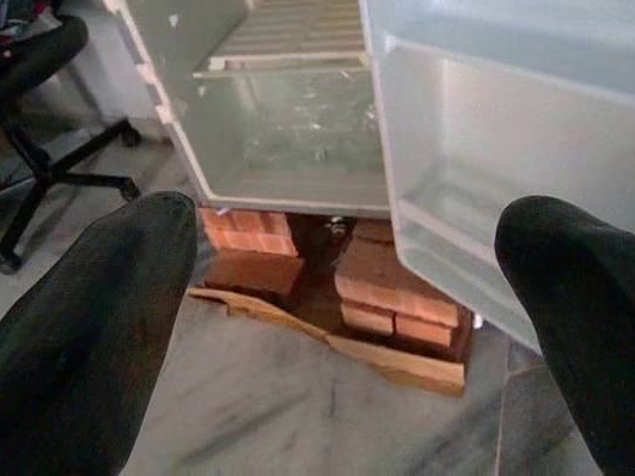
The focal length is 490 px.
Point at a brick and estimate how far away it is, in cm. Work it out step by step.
Position in the image: (362, 317)
Edges: (342, 312), (394, 325)
Span in the image = √((394 − 342)² + (325 − 312)²) = 54 px
True span ≈ 9.1 cm
Depth = focal length × true span / span in the image = 490 × 9.1 / 54 = 82.6 cm
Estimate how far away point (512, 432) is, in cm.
74.4
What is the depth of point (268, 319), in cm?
95.5
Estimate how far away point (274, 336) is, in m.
0.94
